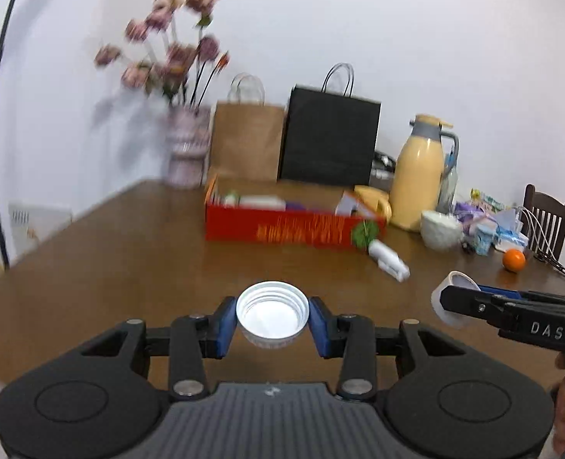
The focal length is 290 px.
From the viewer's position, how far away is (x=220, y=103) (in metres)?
0.78

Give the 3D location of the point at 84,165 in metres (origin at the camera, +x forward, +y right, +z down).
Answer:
(0.836, -0.706, -0.234)

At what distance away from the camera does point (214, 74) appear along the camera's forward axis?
2.527ft

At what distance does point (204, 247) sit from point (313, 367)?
27.3 centimetres

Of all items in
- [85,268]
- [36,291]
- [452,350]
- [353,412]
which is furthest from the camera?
[85,268]

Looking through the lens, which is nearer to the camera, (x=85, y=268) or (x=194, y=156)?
(x=85, y=268)

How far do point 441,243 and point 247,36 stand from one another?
79.1 centimetres

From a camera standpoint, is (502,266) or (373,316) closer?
(373,316)

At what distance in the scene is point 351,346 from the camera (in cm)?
8.2

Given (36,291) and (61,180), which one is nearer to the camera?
(36,291)

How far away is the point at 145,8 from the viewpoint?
662 mm

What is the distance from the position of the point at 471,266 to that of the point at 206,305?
563mm

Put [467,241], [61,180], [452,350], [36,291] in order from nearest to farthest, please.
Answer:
[452,350] → [36,291] → [467,241] → [61,180]

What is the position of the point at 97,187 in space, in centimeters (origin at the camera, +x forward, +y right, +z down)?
(86.9, -65.8, -15.2)

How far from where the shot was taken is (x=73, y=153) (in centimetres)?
81.6

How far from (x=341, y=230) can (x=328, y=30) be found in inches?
26.22

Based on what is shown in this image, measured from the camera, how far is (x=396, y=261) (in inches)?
17.96

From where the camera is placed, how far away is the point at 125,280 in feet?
1.07

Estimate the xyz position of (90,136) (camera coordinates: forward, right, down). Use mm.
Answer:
(804, -667, -327)

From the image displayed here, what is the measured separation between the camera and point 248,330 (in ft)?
0.42

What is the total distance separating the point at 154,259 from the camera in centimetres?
39.1

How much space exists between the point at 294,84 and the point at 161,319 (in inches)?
30.10

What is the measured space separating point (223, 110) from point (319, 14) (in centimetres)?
44.2
